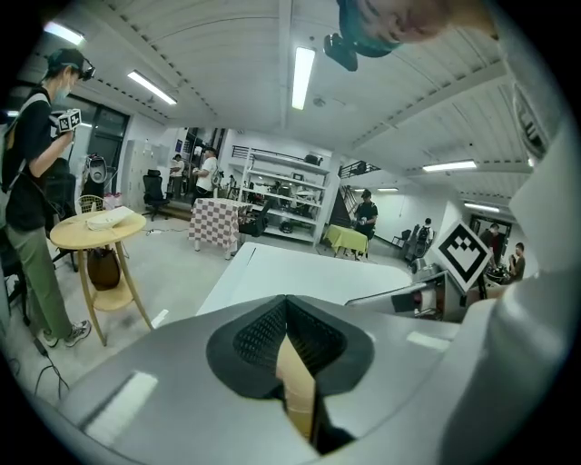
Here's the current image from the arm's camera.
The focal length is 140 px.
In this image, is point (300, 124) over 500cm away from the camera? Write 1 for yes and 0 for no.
0

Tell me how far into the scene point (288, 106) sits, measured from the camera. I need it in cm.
approx. 227.8cm

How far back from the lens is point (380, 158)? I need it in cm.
approx. 330.7cm

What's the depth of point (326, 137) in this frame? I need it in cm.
approx. 321.5cm

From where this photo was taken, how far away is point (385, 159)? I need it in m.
approx. 3.287m

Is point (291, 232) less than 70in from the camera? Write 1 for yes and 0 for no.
0

